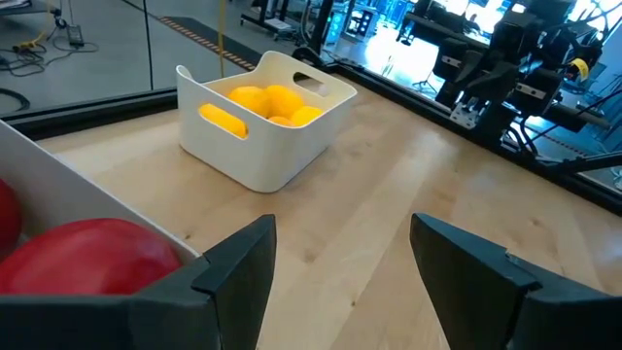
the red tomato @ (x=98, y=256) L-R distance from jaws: 8.2 centimetres left
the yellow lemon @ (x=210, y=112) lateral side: left
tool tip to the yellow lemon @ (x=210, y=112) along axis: 21.2 centimetres
